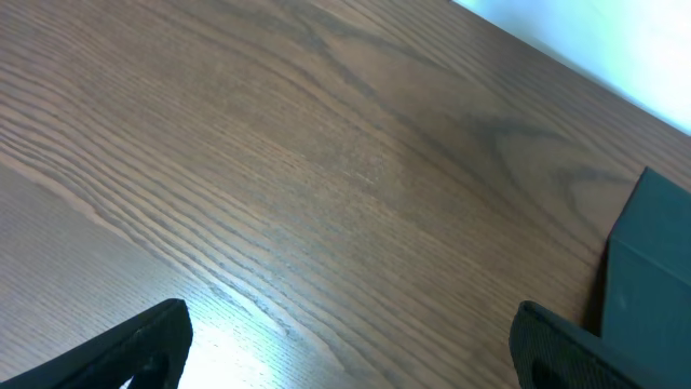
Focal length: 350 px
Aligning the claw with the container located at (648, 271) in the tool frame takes 274 millimetres right and 130 millimetres down.
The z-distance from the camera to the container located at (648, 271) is 317 millimetres.
